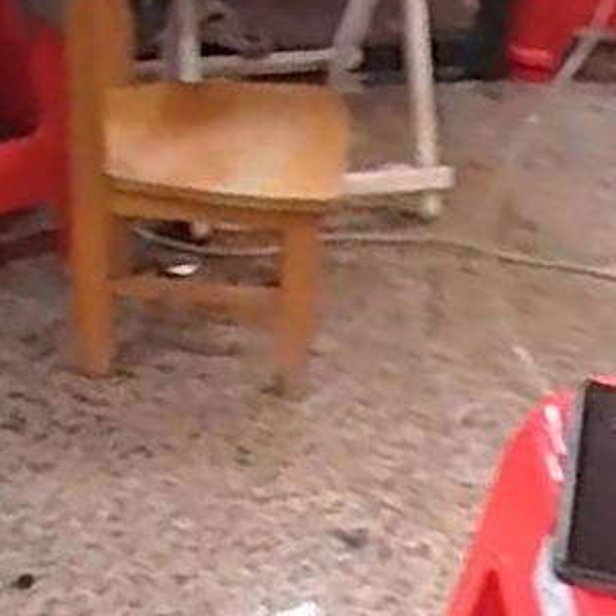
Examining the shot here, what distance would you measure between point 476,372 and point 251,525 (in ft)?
1.204

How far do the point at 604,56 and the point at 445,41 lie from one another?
247mm

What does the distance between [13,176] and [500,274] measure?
0.619 m

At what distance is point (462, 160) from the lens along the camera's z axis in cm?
208.2

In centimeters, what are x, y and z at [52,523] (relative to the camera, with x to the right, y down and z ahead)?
(-25.4, 21.3, 140.3)

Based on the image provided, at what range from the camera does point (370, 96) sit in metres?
2.229

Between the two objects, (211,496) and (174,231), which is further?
(174,231)

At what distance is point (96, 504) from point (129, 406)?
0.151 metres

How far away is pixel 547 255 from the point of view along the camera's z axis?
6.083 ft

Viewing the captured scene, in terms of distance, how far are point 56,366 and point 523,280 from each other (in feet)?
1.954

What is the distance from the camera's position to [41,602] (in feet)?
4.315

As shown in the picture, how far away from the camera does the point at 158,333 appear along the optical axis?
1.645 meters

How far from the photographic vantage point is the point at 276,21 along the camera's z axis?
2.167 meters

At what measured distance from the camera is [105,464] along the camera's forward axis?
147.3cm

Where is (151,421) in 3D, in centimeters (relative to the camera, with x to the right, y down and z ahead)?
(-16.9, 12.2, 153.4)

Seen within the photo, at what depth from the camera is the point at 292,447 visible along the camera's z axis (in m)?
1.528

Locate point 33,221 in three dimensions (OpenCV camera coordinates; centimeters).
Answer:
(-34.7, -11.0, 177.5)

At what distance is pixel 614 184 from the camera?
208.0 cm

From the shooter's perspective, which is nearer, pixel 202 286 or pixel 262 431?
pixel 262 431

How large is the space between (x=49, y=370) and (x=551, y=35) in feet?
3.446
